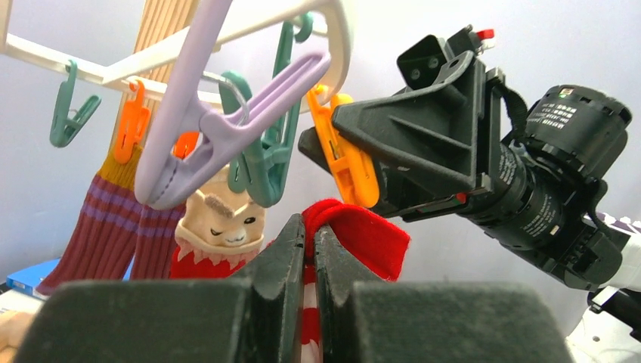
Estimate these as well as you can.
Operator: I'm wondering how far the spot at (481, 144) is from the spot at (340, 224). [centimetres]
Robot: 11.1 cm.
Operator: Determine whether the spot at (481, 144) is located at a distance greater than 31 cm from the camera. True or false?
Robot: False.
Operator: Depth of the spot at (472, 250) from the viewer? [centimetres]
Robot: 64.4 cm.
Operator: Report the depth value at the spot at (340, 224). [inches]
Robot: 5.3 in.
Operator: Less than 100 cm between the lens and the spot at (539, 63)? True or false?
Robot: True.
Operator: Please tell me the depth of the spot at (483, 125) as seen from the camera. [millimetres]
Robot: 197 mm.
